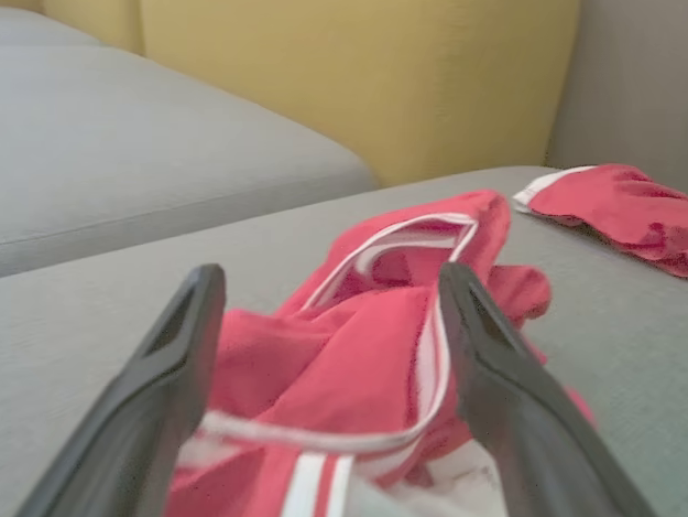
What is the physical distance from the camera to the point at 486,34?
2.353 feet

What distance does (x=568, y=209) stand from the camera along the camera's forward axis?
480 millimetres

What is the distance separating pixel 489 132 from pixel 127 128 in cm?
51.9

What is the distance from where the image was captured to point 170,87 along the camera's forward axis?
990mm

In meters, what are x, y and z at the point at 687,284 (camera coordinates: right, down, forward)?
(0.271, 0.021, 0.427)

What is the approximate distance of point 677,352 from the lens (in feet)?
1.136

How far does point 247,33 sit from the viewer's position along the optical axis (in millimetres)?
1053

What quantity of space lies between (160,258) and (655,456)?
331 millimetres

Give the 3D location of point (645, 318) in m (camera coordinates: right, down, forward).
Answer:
(0.208, 0.041, 0.375)

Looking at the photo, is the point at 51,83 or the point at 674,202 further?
the point at 51,83

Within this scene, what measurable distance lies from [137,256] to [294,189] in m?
0.311

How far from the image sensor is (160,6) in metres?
1.364

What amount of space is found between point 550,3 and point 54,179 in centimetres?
70.7

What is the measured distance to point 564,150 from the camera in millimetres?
940

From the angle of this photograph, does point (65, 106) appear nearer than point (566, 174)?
No

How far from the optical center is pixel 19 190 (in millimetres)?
548

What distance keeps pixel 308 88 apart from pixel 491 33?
1.094 ft

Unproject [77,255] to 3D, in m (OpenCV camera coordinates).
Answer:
(-0.262, -0.003, 0.519)

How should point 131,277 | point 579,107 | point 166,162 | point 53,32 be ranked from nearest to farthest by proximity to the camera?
point 131,277 → point 166,162 → point 579,107 → point 53,32

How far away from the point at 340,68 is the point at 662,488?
0.744 metres

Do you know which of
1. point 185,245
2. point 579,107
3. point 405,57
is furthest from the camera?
point 579,107

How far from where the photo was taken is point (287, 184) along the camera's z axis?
2.211 feet

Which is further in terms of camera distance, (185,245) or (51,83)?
(51,83)
